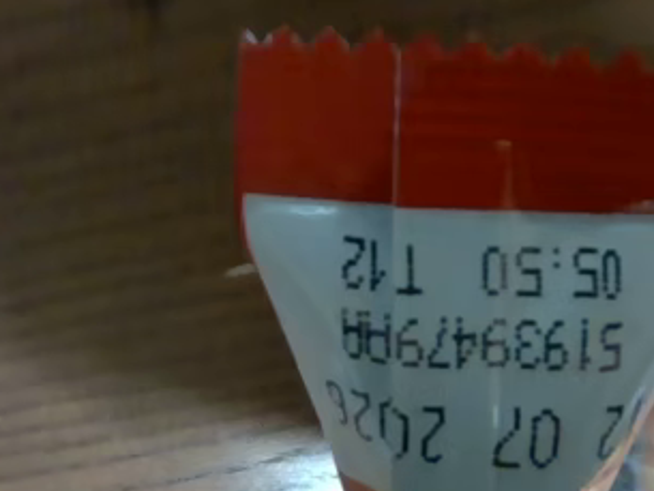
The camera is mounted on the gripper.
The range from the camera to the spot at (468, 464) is six centimetres.
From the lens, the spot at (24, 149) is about ten centimetres away.
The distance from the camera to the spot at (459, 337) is six centimetres.
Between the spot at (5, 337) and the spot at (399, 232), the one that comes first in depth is the spot at (399, 232).
